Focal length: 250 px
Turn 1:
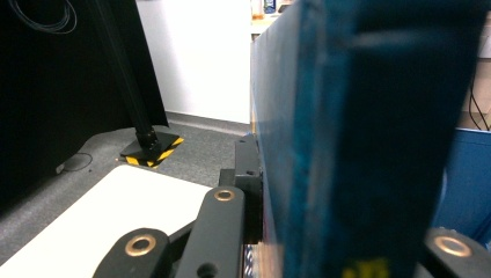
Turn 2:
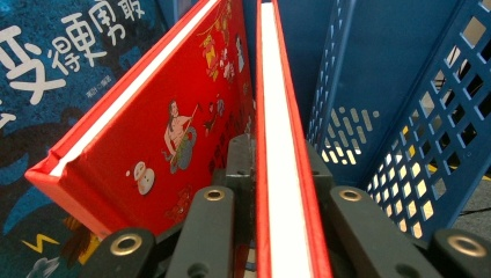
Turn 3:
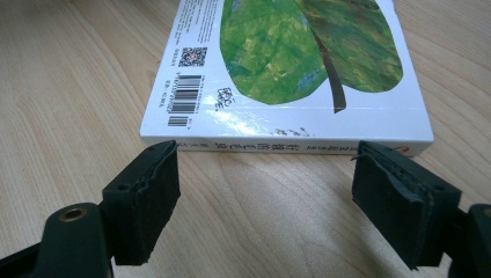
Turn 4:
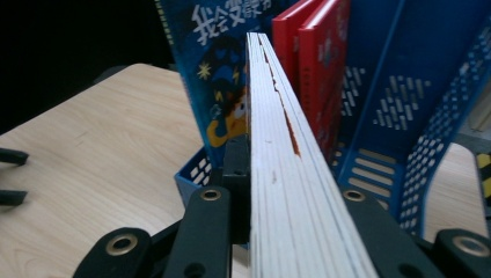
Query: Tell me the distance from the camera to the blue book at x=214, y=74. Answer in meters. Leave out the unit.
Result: 0.26
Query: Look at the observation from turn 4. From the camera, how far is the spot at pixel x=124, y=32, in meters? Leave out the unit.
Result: 1.60
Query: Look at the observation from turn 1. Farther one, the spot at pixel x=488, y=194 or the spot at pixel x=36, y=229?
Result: spot at pixel x=36, y=229
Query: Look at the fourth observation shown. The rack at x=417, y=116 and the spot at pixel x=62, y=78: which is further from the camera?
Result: spot at pixel x=62, y=78
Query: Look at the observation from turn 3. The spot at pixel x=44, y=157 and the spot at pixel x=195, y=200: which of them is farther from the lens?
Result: spot at pixel x=44, y=157
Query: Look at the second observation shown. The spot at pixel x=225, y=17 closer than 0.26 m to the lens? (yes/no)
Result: yes
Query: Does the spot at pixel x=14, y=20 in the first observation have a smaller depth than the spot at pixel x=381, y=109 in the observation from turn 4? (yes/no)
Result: no
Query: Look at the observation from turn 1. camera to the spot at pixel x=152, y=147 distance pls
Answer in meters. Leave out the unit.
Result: 1.73
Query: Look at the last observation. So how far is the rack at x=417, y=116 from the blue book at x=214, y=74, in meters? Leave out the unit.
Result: 0.30
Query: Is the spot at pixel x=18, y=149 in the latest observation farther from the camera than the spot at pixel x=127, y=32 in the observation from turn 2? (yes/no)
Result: yes
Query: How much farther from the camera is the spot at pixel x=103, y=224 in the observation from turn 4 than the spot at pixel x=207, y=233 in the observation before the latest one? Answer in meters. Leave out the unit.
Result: 0.23
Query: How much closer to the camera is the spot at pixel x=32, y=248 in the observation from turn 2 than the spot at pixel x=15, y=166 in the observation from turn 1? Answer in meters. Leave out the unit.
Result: 1.16
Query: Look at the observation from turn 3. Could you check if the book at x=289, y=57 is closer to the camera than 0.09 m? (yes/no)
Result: no
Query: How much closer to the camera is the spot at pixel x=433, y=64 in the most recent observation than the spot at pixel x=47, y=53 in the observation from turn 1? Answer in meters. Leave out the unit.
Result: 0.95
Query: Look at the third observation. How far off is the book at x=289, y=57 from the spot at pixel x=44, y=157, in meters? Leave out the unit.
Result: 0.14
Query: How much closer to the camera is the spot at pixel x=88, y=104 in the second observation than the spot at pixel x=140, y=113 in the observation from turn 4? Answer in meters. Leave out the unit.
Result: 0.38
